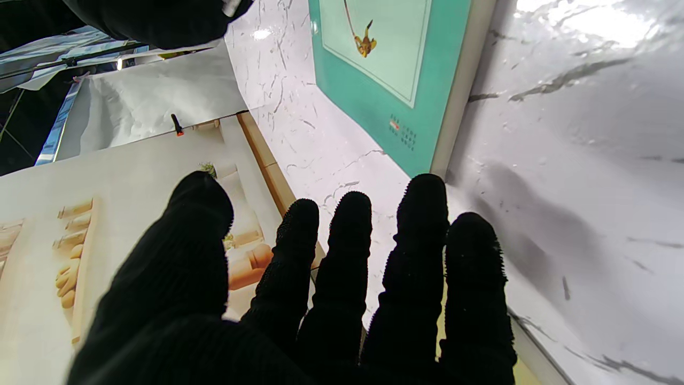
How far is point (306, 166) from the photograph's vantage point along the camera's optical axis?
0.404m

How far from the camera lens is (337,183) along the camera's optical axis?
0.305 metres

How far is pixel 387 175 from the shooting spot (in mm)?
198

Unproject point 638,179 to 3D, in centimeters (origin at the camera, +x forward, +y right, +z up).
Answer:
(7.3, 7.9, 0.6)

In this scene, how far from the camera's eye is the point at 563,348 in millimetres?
113

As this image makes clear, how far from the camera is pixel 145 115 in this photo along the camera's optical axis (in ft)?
6.796

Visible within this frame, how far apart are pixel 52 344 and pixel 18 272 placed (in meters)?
0.272

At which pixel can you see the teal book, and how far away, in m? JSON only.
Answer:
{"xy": [385, 80], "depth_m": 0.148}

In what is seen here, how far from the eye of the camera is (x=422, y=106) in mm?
128

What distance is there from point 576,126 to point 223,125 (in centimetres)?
114.4

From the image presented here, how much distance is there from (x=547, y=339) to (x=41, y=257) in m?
1.049

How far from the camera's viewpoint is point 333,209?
358 mm

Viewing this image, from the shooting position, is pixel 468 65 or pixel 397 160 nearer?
pixel 468 65

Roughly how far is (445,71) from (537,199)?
0.057 m

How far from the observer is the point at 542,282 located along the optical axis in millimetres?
112

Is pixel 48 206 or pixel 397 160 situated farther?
pixel 48 206

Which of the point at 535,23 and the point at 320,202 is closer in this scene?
the point at 535,23

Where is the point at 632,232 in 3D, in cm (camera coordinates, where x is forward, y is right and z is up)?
(7.8, 8.3, -0.8)
